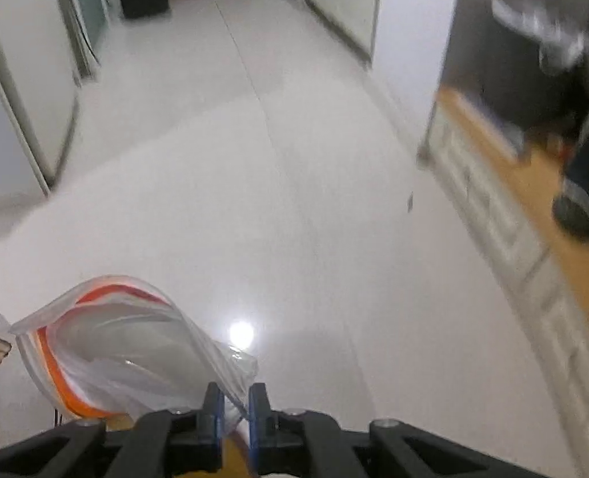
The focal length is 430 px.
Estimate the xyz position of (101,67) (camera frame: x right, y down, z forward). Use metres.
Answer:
(-0.796, -0.765, 1.591)

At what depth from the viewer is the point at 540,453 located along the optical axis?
0.671m

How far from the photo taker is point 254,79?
1479mm

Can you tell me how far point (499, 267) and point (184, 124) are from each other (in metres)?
0.989

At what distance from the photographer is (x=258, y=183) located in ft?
3.620

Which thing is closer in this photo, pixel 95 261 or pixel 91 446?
pixel 91 446

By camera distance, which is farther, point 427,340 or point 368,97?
point 368,97

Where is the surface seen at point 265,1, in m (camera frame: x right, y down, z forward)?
(-0.122, -1.344, 2.128)

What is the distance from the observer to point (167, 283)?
0.889 meters

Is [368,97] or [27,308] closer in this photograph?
[27,308]

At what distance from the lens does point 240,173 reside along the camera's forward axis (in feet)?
3.701

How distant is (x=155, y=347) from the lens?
0.136 m

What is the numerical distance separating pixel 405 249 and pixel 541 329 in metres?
0.369

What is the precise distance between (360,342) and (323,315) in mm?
94

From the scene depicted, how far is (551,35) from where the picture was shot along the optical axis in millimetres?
702

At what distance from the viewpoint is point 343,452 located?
0.247 feet

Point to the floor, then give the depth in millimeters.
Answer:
(192, 63), 1578 millimeters

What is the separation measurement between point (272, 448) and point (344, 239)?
0.916 m
